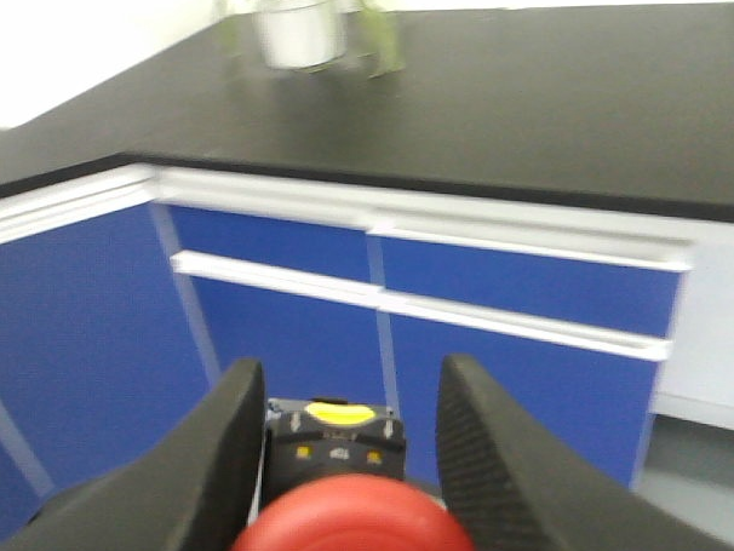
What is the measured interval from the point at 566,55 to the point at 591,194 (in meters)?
0.461

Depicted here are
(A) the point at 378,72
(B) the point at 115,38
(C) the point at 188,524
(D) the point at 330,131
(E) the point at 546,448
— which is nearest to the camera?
(C) the point at 188,524

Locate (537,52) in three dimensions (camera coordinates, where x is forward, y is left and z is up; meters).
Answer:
(1.047, -0.301, 0.394)

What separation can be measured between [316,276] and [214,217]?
0.648ft

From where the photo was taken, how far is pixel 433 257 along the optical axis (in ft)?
2.756

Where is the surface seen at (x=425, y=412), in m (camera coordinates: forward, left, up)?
(1.059, -0.103, -0.239)

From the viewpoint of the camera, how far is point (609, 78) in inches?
35.97

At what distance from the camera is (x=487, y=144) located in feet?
2.596

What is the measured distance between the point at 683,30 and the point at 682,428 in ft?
2.727

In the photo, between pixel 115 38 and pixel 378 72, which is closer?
pixel 378 72

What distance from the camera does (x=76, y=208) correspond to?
957 millimetres

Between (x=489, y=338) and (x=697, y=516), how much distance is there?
25.80 inches

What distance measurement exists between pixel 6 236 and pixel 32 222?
0.147ft

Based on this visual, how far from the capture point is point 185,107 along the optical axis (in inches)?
42.14

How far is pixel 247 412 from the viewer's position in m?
0.099

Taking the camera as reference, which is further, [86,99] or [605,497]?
[86,99]

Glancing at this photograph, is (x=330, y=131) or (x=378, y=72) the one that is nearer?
(x=330, y=131)

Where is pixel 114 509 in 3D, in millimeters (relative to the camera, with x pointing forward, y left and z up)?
(68, 29, -26)

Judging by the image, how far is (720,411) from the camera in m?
1.295

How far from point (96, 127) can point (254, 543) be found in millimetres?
1110

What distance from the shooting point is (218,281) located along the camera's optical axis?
107.0 centimetres

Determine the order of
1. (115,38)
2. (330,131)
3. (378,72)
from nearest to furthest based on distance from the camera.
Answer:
1. (330,131)
2. (378,72)
3. (115,38)

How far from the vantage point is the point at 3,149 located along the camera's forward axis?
103.8cm
